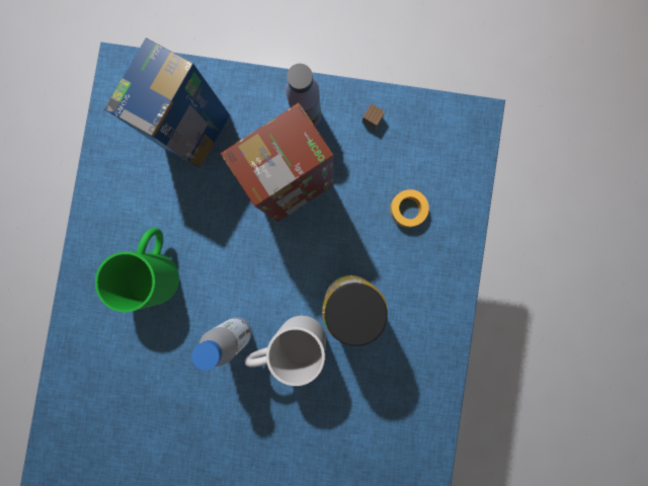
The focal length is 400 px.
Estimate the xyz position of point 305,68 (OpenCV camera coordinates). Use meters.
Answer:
(-0.022, -0.203, 0.467)

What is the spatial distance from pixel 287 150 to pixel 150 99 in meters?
0.164

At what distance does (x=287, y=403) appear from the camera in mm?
579

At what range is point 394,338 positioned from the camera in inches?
22.79

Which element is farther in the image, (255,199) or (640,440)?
(640,440)

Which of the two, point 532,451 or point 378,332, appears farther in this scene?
point 532,451

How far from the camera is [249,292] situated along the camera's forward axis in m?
0.587

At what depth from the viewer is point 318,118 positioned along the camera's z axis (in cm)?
57.5

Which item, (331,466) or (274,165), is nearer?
(274,165)

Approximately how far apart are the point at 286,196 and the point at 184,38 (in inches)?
42.94

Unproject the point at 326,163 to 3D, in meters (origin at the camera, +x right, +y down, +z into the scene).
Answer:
(0.003, -0.085, 0.433)

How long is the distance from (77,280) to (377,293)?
17.71 inches

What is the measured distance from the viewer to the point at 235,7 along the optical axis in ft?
4.218

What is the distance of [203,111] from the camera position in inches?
20.31

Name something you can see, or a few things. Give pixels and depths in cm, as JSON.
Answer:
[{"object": "mug", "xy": [294, 351], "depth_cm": 57.7}, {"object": "bottle", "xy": [304, 91], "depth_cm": 47.6}, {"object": "box", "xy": [169, 103], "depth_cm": 43.9}]

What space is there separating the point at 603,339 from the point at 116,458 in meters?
1.307

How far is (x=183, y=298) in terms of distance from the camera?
589 millimetres

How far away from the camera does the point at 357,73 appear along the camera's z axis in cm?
126.7
